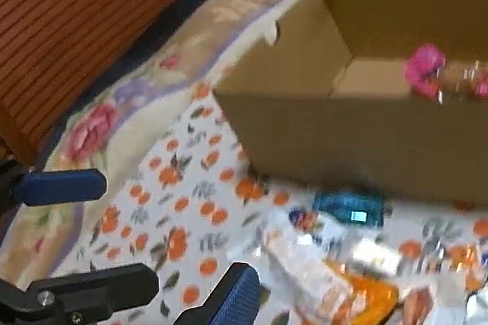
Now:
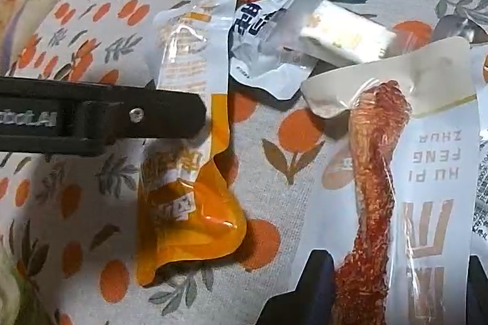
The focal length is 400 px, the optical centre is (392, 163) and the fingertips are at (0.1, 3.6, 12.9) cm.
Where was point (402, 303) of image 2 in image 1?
out of view
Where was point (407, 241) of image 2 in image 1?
out of view
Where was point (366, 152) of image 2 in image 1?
[410, 321]
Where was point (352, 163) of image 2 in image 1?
[402, 324]
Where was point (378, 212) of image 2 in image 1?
out of view
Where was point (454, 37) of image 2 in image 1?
[434, 255]
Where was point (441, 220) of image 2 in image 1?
out of view
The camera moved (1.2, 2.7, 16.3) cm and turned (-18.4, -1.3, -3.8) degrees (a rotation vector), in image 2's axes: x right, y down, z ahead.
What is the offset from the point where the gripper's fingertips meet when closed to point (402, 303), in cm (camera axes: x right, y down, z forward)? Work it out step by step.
In image 1: out of view, so can't triangulate
Depth ~ 11.0 cm
Right of the camera ~ 0.3 cm
Down from the camera ~ 4.0 cm
From the fingertips = (right, down, depth) - fingertips = (0.3, 4.0, 11.0) - (0.1, 3.6, 12.9) = (0.2, 0.4, -1.9) cm
If I closed now, would that point be between the fingertips? yes
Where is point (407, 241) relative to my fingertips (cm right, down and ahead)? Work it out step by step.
In image 1: out of view, so can't triangulate
Depth ~ 11.8 cm
Right of the camera = (x - centre x) * depth / focal length = (407 - 392) * 11.8 / 400 = 0.4 cm
Down from the camera = (y - centre y) * depth / focal length = (241 - 163) * 11.8 / 400 = 2.3 cm
From the fingertips = (right, down, depth) - fingertips = (0.4, 2.3, 11.8) - (0.1, 3.6, 12.9) = (0.3, -1.3, -1.1) cm
If I closed now, would that point be between the fingertips? maybe
